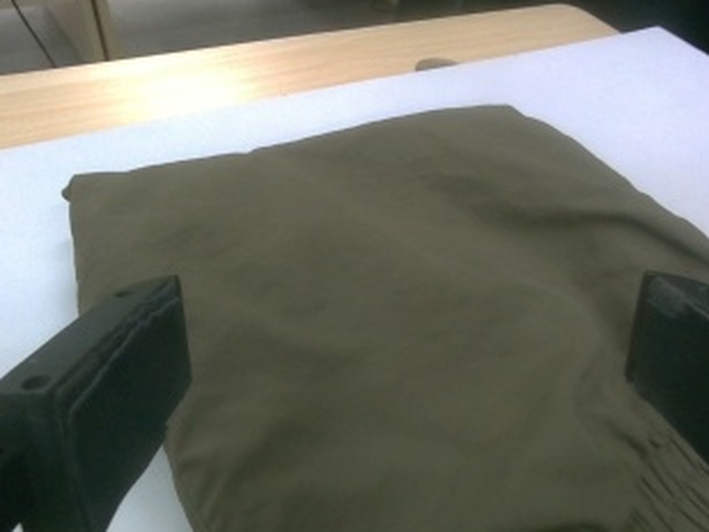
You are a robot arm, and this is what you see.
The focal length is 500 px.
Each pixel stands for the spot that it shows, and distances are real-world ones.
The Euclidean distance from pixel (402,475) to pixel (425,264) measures 8.6 cm.
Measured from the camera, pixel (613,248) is 21.5 cm away.
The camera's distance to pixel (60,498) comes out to 6.2 cm.
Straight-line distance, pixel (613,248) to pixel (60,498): 21.7 cm.
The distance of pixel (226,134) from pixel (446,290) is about 15.3 cm.
